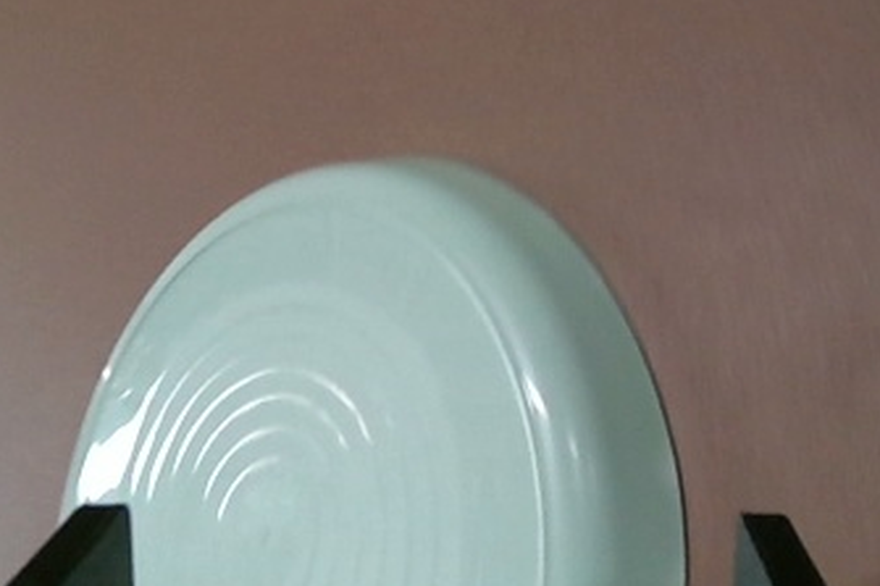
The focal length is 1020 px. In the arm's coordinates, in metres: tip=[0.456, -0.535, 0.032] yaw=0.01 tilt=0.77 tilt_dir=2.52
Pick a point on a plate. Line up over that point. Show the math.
Plate: at (376, 424)
Spot straight below the gripper: (567, 526)
Offset right in the image ≈ -0.049 m
Offset up in the image ≈ 0.021 m
Image right, in the arm's axes = (cos(yaw), sin(yaw)) = (cos(0.01), sin(0.01)) = (1.000, 0.010)
Image up, in the arm's axes = (-sin(yaw), cos(yaw)) = (-0.010, 1.000)
Move = offset right · image right + offset up · image up = -0.049 · (1.000, 0.010) + 0.021 · (-0.010, 1.000) = (-0.049, 0.021) m
Goal = tip + move = (0.456, -0.535) + (-0.049, 0.021) = (0.407, -0.514) m
Length of the move = √((-0.049)² + 0.021²) = 0.053 m
Lined up before moving (within 0.02 m)? 0.053 ≥ 0.02, so no
